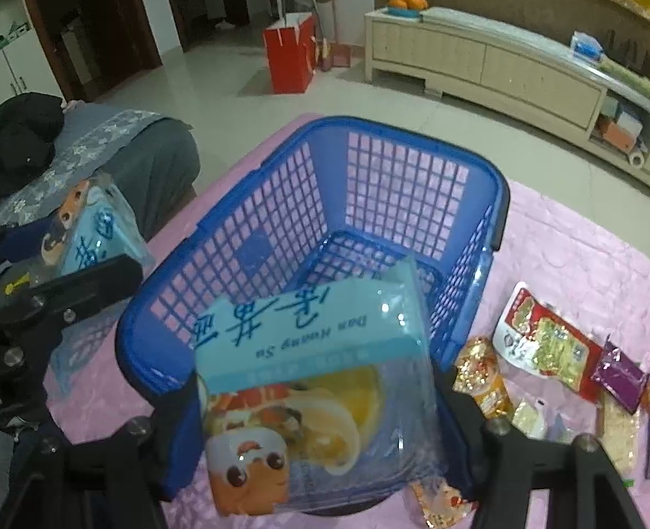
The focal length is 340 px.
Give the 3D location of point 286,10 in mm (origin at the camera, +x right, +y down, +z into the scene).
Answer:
(-218, -1529, 1587)

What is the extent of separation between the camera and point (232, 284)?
257 mm

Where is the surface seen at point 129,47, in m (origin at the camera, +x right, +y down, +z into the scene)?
(-1.672, -1.889, 2.082)

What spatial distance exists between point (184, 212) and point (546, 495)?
506mm

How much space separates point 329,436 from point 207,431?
0.108ft

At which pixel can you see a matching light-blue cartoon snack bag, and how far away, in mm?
(317,387), 83 mm

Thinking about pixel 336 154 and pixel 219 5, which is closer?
pixel 336 154

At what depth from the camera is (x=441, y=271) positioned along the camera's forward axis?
12.75 inches

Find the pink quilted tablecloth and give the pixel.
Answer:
(645, 283)

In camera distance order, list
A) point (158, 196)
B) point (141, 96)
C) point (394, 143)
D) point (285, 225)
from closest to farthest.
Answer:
point (394, 143) < point (285, 225) < point (158, 196) < point (141, 96)

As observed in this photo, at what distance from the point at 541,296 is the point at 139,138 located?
736 millimetres

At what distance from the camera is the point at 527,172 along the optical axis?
1.070 meters

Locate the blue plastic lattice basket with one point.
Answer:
(371, 207)

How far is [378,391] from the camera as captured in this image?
0.270ft

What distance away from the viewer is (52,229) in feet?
0.407

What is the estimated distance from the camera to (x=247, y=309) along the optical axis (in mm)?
100

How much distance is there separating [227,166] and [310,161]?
1.002 m

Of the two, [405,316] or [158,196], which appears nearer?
[405,316]

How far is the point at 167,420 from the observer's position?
74mm

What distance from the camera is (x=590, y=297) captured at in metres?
0.292
